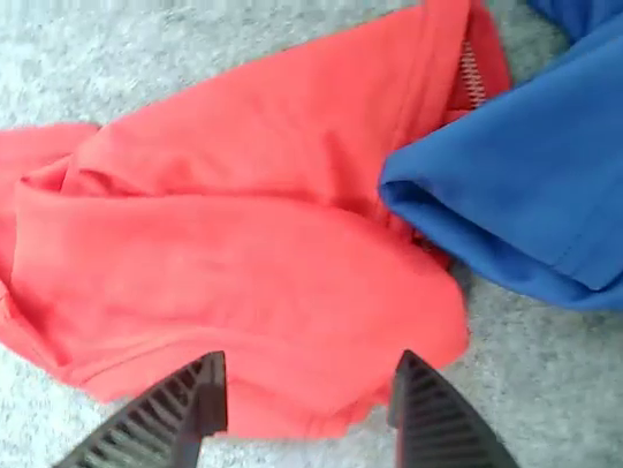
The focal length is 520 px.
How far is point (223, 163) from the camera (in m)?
0.23
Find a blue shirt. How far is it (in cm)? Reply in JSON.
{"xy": [533, 196], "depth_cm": 18.7}
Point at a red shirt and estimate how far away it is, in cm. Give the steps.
Position in the image: (223, 255)
Edge pixels: (202, 82), (293, 437)
Size in pixels = √((293 - 202)² + (437 - 82)²) = 366 px
Physical size ≈ 17.1 cm
Depth = focal length · physical size / size in pixels = 520 · 17.1 / 366 = 24.3 cm
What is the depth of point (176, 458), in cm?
9.5
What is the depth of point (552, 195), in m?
0.18
